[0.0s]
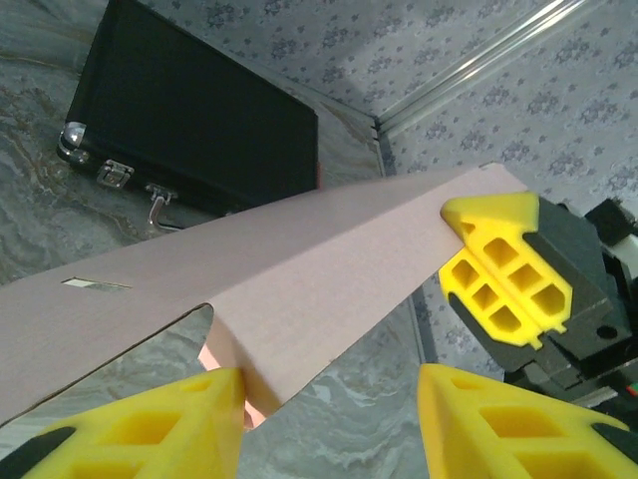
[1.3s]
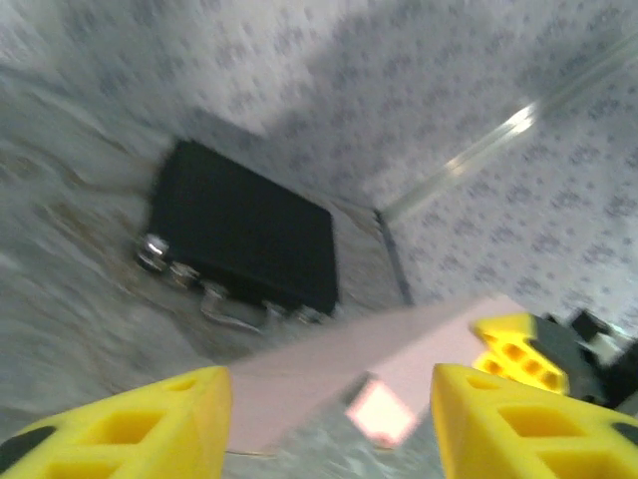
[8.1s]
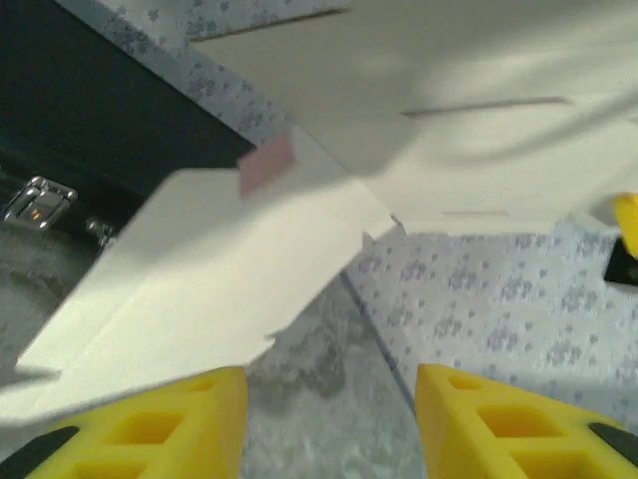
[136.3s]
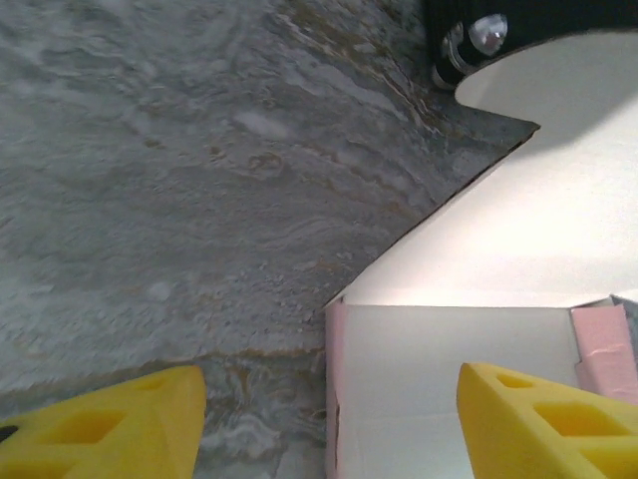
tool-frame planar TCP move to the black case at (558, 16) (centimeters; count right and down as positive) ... +14, -9
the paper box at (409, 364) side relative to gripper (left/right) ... right
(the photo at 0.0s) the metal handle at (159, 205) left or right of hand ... left
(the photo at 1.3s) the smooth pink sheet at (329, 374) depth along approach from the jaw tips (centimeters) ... 10
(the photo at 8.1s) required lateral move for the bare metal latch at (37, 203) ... left
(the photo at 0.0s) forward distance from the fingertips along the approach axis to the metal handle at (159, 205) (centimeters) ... 32
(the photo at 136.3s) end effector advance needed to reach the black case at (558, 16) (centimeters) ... 21
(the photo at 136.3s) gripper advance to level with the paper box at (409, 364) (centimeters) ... 12
